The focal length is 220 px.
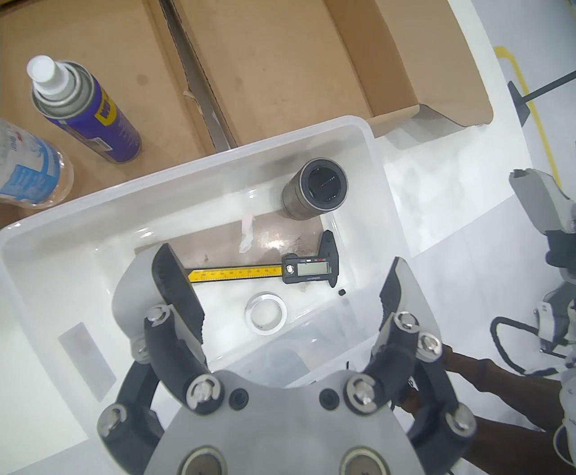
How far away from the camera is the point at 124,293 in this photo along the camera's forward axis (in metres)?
0.091

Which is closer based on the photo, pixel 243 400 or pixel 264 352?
pixel 243 400

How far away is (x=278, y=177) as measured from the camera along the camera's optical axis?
26.1 cm

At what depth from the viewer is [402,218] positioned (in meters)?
0.312

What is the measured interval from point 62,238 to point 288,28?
343 mm

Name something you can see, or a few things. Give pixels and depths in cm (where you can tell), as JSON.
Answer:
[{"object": "blue spray can", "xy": [86, 115], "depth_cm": 14.2}, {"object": "white ring", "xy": [266, 313]}, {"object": "clear bottle", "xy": [27, 171]}, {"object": "clear plastic bin", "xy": [370, 135]}, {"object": "dark metal cylinder", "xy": [314, 186]}, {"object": "digital caliper", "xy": [288, 271], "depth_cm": 25.4}]

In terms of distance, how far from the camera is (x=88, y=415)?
0.139 metres

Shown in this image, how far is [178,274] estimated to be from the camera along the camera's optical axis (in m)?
0.112

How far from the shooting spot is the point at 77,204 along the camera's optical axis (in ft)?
0.435

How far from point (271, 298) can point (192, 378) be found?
18.5 centimetres

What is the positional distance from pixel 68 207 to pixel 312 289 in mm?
241

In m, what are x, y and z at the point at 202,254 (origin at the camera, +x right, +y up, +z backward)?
(-0.092, -0.008, -0.242)

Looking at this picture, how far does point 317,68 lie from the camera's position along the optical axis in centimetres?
27.1

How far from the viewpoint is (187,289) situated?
11.3 cm

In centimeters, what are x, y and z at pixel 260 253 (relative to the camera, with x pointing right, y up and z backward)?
(-2.8, -0.8, -25.8)

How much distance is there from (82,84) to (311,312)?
0.297 metres

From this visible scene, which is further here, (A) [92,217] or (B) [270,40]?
(B) [270,40]

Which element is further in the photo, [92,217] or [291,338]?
[291,338]
